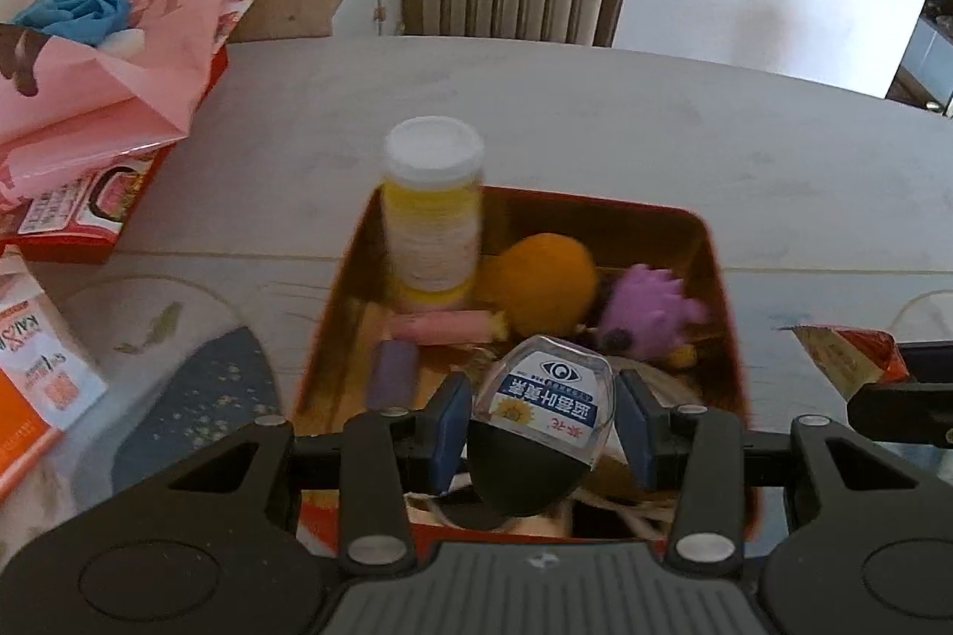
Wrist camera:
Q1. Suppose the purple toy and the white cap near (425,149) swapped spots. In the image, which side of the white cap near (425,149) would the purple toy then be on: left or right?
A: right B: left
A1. B

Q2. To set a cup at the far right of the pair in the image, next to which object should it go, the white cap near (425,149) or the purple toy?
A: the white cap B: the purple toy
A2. B

